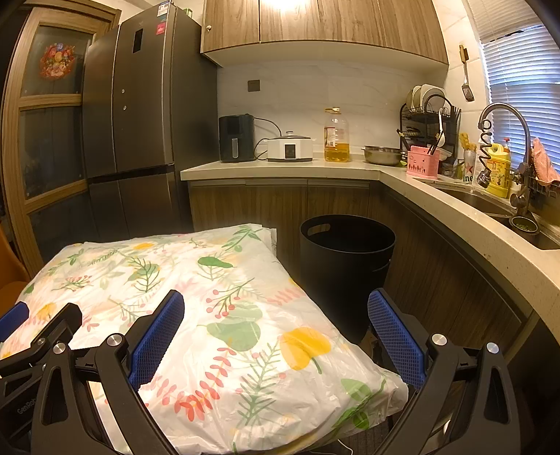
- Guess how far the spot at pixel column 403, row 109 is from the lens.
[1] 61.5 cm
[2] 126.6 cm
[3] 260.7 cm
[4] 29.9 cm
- 2
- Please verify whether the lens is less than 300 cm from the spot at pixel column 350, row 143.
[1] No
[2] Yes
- 2
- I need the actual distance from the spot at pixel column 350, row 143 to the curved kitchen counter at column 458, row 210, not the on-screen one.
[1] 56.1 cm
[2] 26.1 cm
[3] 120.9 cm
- 3
